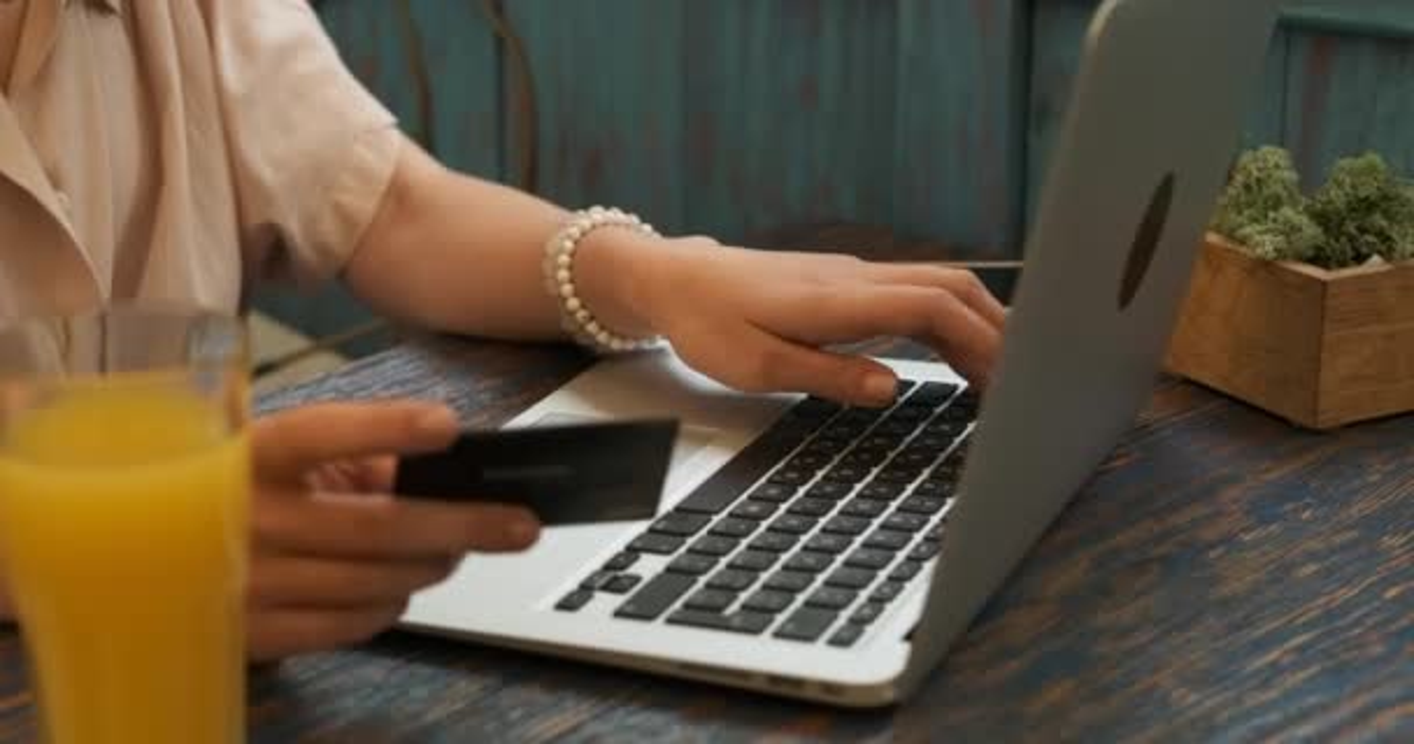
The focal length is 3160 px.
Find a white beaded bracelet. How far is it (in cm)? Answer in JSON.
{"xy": [566, 280], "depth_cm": 138.4}
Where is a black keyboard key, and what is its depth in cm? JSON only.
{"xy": [745, 470], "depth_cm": 121.2}
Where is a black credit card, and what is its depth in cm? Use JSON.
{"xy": [552, 470], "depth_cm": 99.0}
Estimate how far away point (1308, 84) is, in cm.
163.2
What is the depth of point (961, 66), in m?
1.823
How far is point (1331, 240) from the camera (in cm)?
130.4
